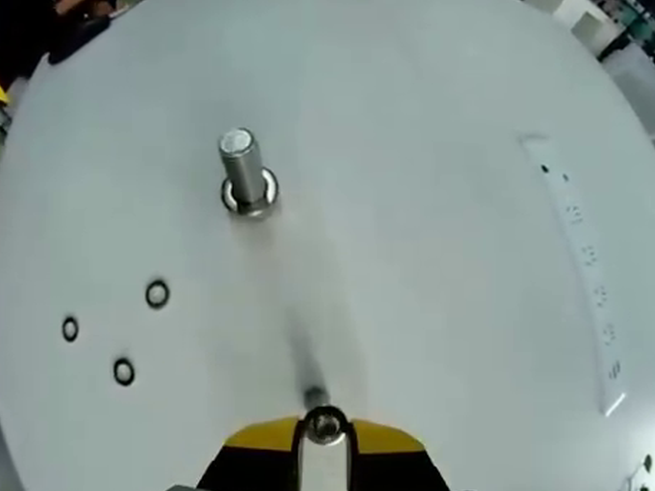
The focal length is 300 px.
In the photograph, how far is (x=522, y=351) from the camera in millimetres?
181

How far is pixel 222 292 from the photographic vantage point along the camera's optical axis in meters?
0.17

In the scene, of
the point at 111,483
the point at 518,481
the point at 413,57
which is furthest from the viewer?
the point at 413,57

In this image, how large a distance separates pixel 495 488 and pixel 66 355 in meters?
0.34

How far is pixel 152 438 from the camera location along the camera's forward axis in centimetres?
14.1

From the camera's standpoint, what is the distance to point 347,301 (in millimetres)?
181

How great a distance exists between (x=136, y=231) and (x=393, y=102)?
22.5cm

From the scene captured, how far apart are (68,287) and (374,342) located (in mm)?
224

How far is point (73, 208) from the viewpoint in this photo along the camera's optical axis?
0.18 m

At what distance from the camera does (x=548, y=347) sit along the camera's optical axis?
0.18 m

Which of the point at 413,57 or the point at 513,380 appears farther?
the point at 413,57

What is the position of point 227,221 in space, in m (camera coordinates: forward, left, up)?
(0.190, 0.064, 0.017)

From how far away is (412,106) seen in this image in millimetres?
238

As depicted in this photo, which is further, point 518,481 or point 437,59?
point 437,59

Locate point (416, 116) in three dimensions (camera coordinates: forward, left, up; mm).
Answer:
(235, -75, 111)

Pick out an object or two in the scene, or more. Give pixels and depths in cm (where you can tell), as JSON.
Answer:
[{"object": "white power strip", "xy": [584, 268]}, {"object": "large upright bolt", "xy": [247, 169], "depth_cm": 14.5}, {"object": "small washer", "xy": [326, 427], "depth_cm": 10.5}]

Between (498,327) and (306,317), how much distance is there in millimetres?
134

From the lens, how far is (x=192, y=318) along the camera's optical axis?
169 millimetres
